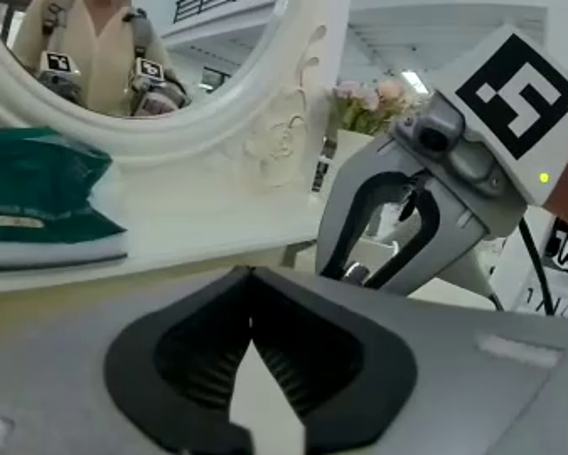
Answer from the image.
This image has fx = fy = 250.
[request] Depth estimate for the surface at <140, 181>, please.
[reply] 27.0 centimetres
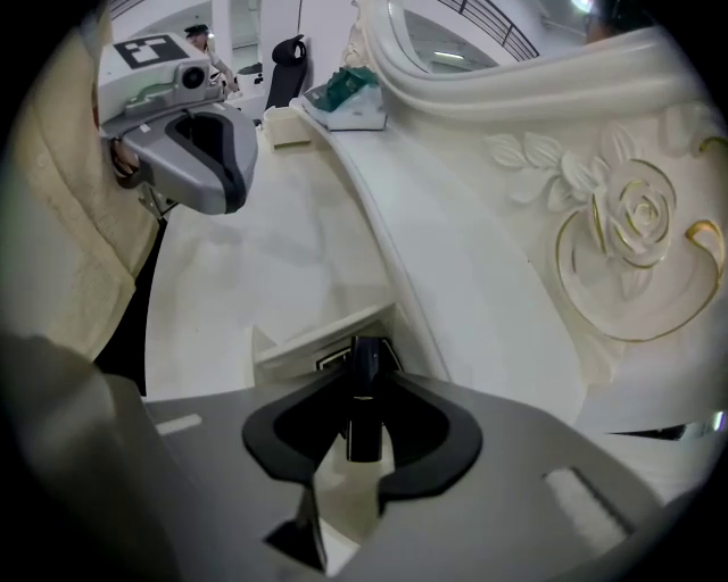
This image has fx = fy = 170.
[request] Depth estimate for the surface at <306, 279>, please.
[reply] 18.5 centimetres
